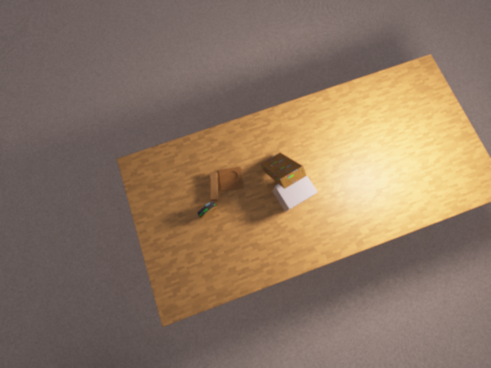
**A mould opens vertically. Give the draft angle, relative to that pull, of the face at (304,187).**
approximately 90°

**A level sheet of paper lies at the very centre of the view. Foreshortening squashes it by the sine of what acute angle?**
approximately 78°

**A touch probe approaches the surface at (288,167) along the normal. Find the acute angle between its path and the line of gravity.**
approximately 52°

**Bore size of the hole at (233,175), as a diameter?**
approximately 4.3 cm

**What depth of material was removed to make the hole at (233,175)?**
approximately 0.7 cm

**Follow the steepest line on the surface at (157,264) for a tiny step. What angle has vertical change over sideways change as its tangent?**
approximately 0°

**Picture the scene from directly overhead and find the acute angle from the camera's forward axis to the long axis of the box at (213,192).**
approximately 1°

